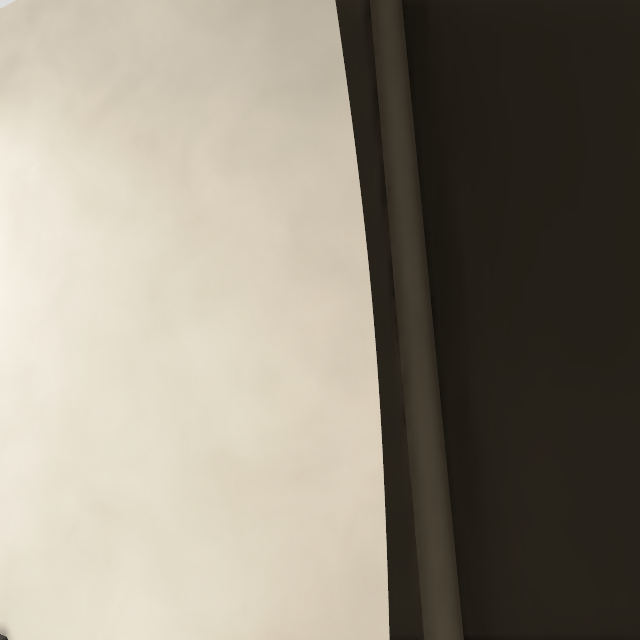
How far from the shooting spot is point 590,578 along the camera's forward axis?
14.0 centimetres

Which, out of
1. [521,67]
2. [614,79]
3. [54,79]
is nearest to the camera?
[614,79]

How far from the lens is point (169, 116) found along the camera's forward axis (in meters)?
0.835

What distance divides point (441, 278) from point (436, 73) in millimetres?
289

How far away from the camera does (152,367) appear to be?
78.2cm

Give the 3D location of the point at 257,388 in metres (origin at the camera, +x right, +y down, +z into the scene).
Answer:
(-0.149, 0.163, 0.698)

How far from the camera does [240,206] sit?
0.750 metres

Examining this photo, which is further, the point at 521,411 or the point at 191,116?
the point at 191,116

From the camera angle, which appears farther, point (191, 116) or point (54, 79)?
point (54, 79)

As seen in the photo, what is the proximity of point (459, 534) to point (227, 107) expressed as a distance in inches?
44.23

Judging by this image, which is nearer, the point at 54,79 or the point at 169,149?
the point at 169,149

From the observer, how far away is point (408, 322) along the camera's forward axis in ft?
2.282

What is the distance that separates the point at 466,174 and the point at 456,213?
63 millimetres

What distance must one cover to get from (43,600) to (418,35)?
163.5 cm

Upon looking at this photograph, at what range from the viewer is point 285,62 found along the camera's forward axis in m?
0.748

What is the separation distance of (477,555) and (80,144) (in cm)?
140.6

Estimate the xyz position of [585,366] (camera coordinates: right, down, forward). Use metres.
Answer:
(0.118, 0.021, 0.130)

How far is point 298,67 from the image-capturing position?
0.737m

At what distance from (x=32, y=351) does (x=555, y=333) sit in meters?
1.265

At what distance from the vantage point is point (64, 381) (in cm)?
86.1

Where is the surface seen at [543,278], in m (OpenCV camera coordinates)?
(0.122, -0.023, 0.160)

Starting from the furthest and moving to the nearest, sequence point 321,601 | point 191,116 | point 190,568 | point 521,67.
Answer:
point 191,116, point 190,568, point 321,601, point 521,67

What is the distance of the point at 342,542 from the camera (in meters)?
0.619
